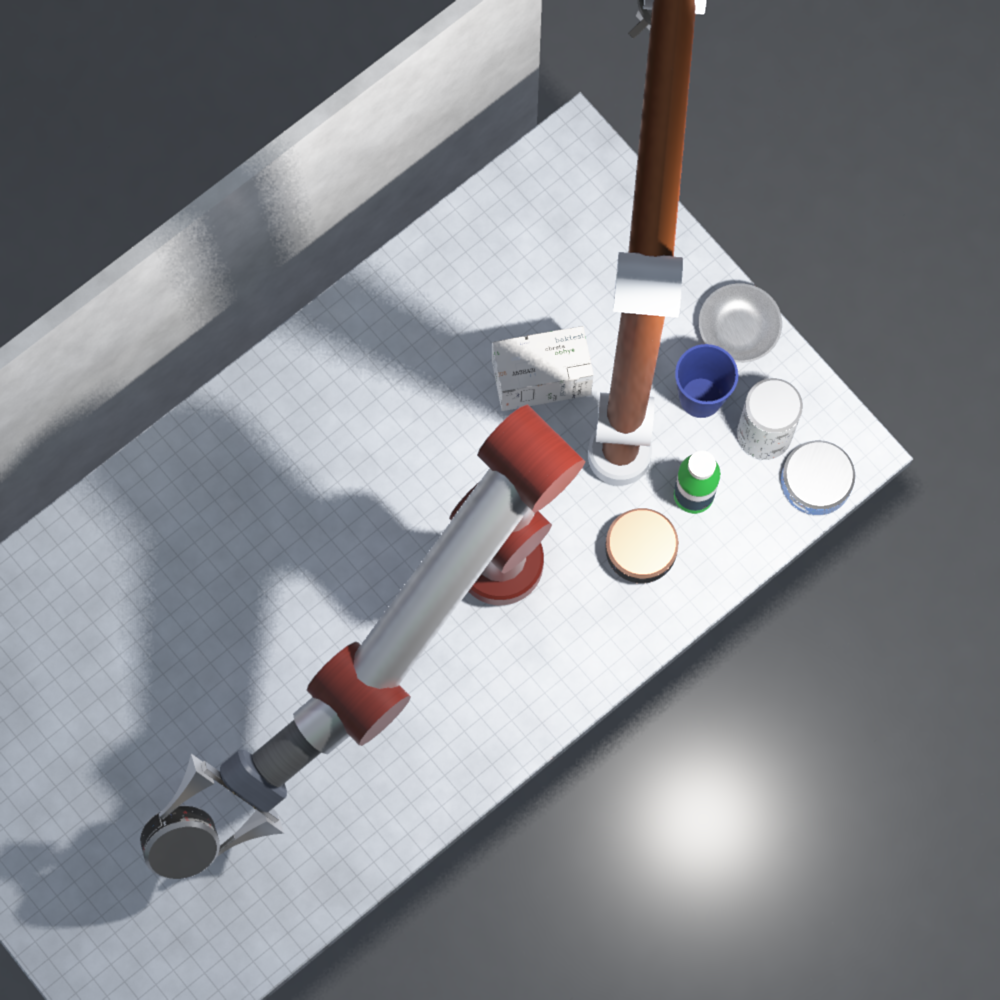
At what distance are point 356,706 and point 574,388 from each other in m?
0.513

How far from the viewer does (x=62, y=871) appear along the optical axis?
3.126 meters

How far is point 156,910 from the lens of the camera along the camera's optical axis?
10.219 ft

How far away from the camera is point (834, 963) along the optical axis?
373.0 cm

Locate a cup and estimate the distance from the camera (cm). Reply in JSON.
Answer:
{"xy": [705, 379], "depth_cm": 327.7}

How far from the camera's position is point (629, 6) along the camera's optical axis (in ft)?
13.449

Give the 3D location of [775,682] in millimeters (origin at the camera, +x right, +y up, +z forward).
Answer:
(386, -256, 3832)

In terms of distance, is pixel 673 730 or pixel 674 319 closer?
pixel 674 319

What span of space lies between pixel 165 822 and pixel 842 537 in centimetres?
125.7

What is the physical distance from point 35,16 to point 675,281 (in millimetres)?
1807

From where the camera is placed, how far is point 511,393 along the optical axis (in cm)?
320.8

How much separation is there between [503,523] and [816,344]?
1.187m

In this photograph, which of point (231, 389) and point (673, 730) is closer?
point (231, 389)

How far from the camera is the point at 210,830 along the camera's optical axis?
303.0 cm

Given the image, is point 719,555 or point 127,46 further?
point 127,46

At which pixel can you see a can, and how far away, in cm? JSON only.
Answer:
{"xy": [769, 418], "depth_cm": 314.1}

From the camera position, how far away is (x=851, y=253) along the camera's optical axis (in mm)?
3998

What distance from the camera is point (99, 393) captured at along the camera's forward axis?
10.929 feet

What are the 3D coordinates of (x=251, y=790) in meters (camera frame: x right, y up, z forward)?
(-0.273, -0.319, 3.006)
